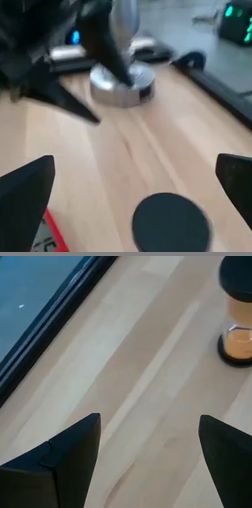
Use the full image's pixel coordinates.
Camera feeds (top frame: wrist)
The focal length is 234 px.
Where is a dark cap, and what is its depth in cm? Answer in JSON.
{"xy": [170, 223], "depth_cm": 13.7}
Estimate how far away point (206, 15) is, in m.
4.048
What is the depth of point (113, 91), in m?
0.409
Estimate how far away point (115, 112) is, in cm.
40.8
